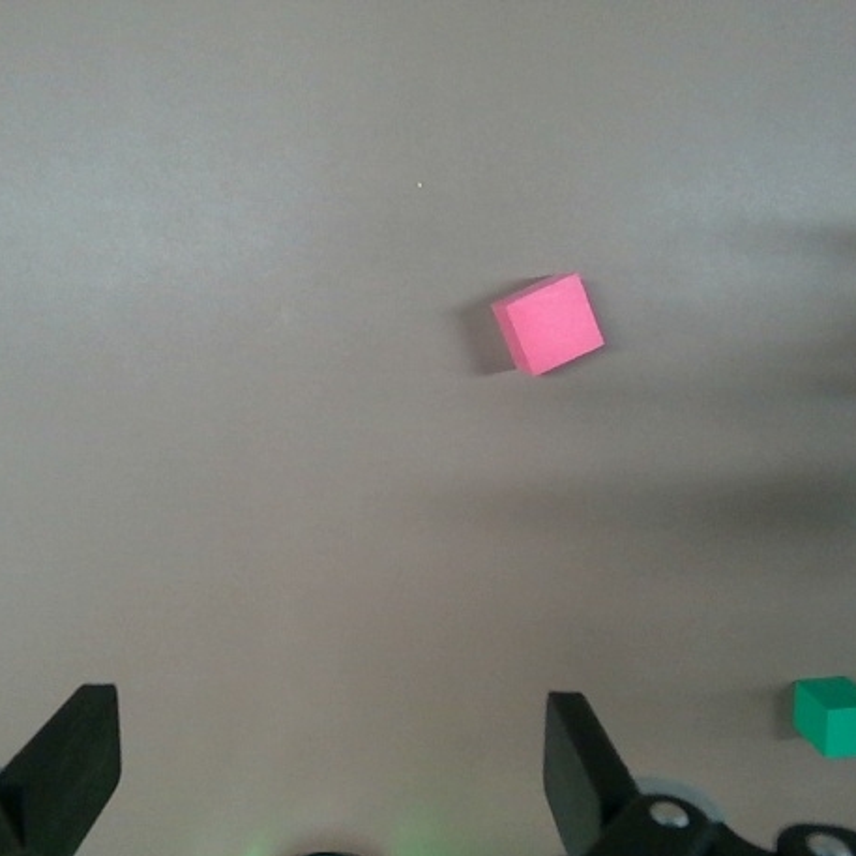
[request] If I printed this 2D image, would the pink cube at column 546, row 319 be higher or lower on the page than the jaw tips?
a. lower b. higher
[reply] b. higher
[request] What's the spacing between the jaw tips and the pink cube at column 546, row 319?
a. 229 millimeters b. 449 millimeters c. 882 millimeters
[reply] b. 449 millimeters
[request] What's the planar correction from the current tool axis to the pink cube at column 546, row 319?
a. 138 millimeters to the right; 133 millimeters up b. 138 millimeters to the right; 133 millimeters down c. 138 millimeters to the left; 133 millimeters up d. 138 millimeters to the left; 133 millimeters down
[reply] a. 138 millimeters to the right; 133 millimeters up
